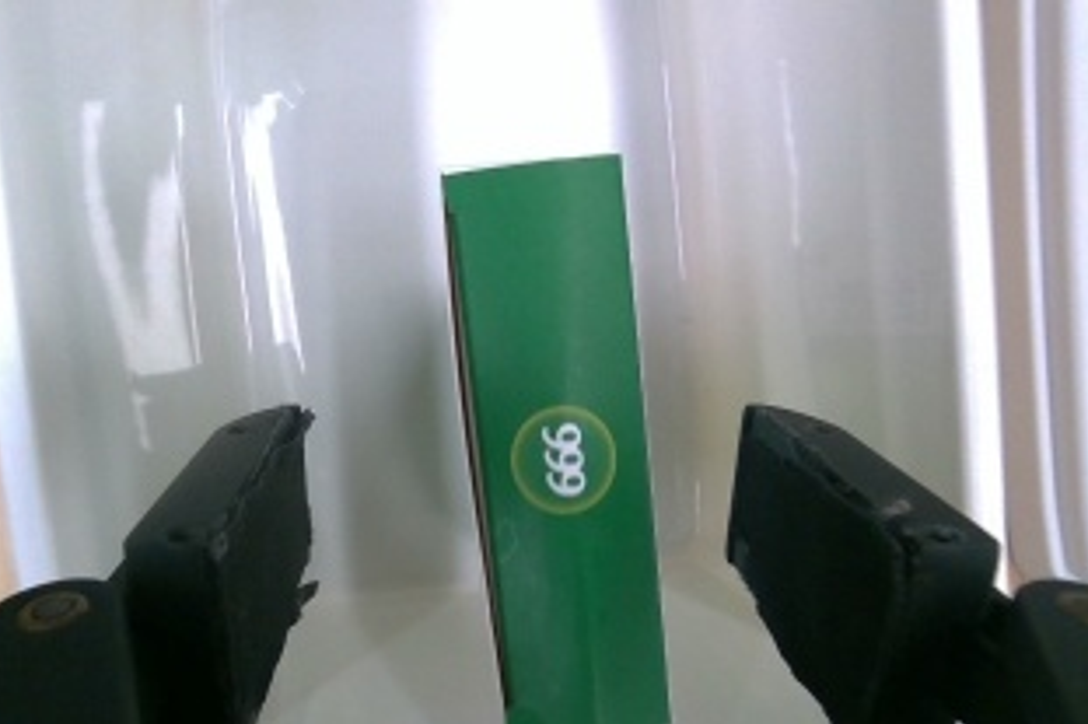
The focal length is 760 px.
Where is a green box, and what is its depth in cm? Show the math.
Location: (537, 215)
Opposite edges: (473, 459), (644, 444)
Span in the image = √((644 − 473)² + (459 − 444)²) = 172 px
Actual span ≈ 2.6 cm
Depth = focal length × actual span / span in the image = 760 × 2.6 / 172 = 11.5 cm
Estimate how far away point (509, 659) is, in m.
0.120
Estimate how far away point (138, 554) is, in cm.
6.9
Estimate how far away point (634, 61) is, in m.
0.251
